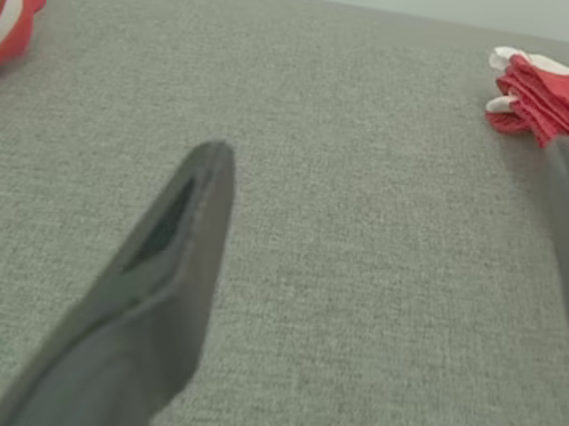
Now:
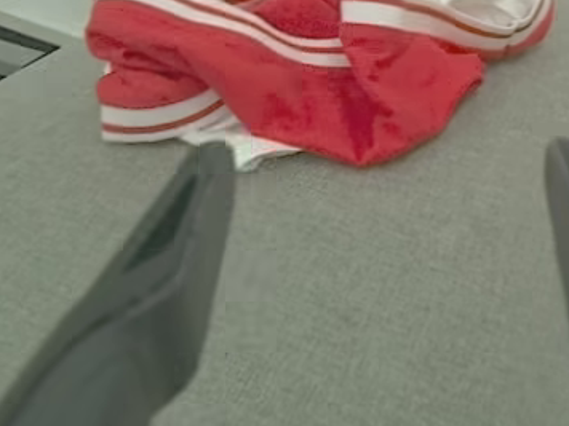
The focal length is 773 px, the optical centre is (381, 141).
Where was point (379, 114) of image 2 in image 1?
out of view
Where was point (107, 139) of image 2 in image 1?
out of view
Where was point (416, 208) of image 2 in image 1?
out of view
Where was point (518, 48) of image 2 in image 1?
out of view
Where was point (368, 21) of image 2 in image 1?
out of view
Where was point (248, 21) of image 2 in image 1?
out of view
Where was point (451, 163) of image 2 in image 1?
out of view
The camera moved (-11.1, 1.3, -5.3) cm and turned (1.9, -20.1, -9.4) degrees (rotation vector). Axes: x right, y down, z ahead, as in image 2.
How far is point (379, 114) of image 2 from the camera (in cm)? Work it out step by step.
Same point in image 1: out of view, so can't triangulate
Depth ≈ 32.1 cm
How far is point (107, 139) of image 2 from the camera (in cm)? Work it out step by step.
Same point in image 1: out of view, so can't triangulate
Depth ≈ 32.6 cm
